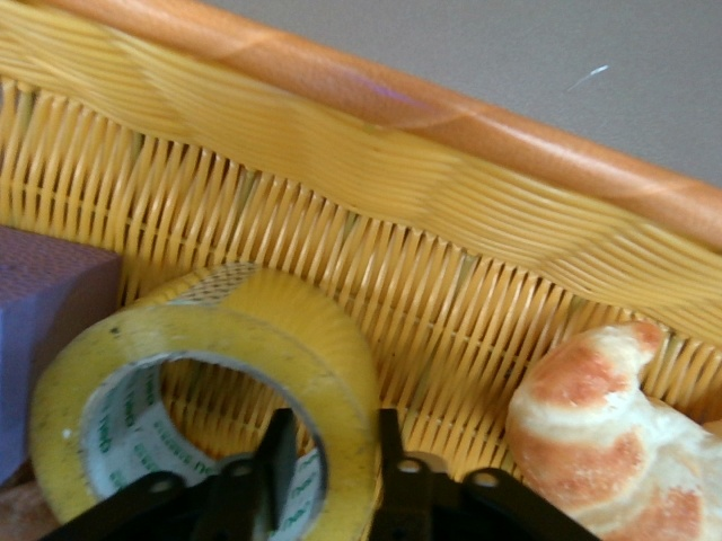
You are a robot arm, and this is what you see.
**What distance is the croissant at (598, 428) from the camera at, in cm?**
It's 13.3 cm away.

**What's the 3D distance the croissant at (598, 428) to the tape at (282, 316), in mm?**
Just about 102 mm.

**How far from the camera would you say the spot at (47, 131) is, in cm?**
Roughly 16.2 cm.

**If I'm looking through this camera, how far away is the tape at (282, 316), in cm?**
Roughly 12.6 cm.

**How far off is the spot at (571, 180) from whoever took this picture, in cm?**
That's 9.3 cm.

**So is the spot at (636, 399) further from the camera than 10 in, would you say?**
nope

